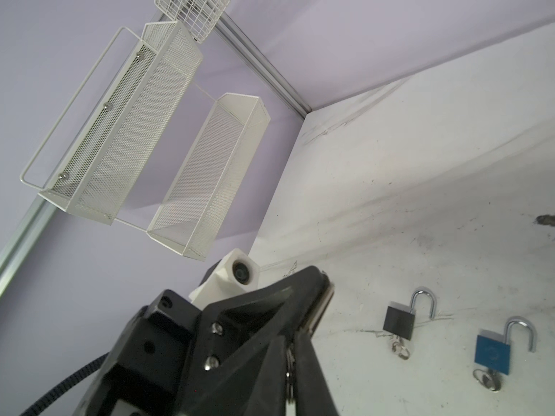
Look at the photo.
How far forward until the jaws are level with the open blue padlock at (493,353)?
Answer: 8.1 centimeters
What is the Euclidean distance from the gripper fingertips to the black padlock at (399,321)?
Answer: 25.4 centimeters
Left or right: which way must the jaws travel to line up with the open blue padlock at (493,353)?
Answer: right
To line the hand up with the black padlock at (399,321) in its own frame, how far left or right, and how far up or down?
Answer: 13.7 centimeters right, then 15.9 centimeters down
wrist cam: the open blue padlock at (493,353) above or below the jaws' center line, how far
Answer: 12.7 centimeters down
